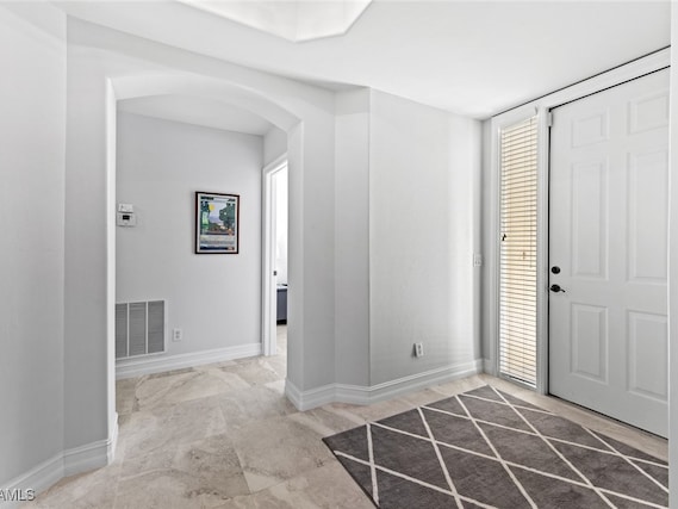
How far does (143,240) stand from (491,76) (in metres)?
3.27

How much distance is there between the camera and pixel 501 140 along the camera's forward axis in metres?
3.09

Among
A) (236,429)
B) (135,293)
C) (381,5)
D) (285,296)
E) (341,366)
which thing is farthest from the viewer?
(285,296)

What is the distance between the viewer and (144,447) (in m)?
2.00

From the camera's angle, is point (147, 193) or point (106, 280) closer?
point (106, 280)

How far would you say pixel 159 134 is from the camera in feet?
10.7

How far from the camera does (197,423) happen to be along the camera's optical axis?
2.29m

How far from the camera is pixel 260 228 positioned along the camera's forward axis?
3.81 meters

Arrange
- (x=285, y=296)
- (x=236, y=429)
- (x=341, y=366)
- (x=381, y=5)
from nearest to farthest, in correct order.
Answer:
(x=381, y=5) < (x=236, y=429) < (x=341, y=366) < (x=285, y=296)

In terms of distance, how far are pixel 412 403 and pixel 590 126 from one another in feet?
7.99

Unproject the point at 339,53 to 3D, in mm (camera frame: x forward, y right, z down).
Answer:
(2096, -1, -1253)

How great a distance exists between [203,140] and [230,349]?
2239 mm

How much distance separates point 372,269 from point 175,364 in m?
2.25

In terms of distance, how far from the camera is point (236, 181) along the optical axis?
12.0 feet

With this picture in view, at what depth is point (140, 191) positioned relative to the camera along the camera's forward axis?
10.5 ft

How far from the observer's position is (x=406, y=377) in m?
2.78

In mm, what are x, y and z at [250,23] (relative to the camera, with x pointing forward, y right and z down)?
(1848, -487, -1274)

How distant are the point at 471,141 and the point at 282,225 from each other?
4.07m

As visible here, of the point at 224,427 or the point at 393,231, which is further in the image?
the point at 393,231

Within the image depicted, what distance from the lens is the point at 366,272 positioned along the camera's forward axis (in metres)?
2.57

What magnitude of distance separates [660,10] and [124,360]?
4.47 m

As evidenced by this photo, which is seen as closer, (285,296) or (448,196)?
(448,196)

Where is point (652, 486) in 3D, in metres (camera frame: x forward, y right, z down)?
(1.70, 1.56, 1.16)
